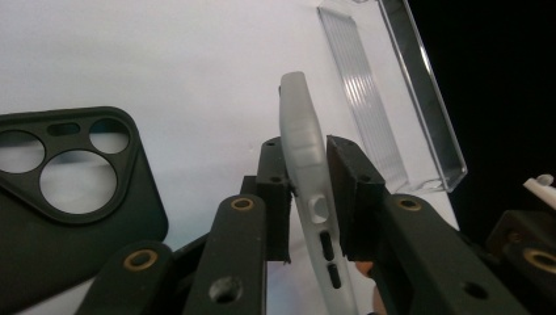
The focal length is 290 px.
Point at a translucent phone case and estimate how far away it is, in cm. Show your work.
Location: (302, 139)
Edge pixels: (295, 198), (332, 191)
Size in pixels = √((332 − 295)² + (198 − 191)²) = 38 px
True size ≈ 1.2 cm
Distance from the camera = focal length × true size / size in pixels = 290 × 1.2 / 38 = 9.2 cm
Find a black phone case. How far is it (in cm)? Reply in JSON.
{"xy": [71, 184], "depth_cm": 13.5}
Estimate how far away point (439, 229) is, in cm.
6.4
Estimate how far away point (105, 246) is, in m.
0.13
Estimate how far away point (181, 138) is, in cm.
18.1
